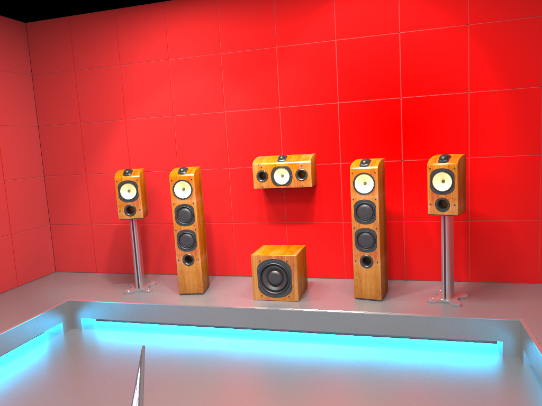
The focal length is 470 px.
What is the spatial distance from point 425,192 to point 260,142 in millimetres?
1441

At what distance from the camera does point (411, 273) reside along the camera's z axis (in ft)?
12.8

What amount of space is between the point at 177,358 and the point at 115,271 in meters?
1.72

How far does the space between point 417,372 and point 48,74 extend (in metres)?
4.20

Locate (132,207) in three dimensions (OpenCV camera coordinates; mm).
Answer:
(-1156, 38, 3919)

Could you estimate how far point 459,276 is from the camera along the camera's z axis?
380 cm

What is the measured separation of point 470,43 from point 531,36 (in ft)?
1.37

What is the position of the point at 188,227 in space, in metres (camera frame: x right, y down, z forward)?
(-0.67, 0.19, 3.79)

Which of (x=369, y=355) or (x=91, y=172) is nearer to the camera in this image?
(x=369, y=355)

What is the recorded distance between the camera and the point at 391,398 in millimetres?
2620

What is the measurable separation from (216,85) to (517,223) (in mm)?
2719

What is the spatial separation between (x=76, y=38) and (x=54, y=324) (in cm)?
263

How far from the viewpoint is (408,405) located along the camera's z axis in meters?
2.54

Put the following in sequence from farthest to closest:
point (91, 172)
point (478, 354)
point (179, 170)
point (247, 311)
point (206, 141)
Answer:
point (91, 172) → point (206, 141) → point (179, 170) → point (247, 311) → point (478, 354)

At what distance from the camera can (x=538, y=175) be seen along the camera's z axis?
354 cm

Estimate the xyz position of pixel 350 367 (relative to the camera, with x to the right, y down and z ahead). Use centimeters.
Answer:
(51, 105, 301)

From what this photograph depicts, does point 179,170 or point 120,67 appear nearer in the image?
point 179,170

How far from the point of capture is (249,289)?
12.8 ft

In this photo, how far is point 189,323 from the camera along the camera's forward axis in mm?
3633

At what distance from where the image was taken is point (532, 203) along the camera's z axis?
11.7 feet

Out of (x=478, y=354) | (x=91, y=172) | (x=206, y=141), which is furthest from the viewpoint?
(x=91, y=172)

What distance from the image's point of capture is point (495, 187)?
3.64 meters

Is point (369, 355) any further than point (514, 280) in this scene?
No
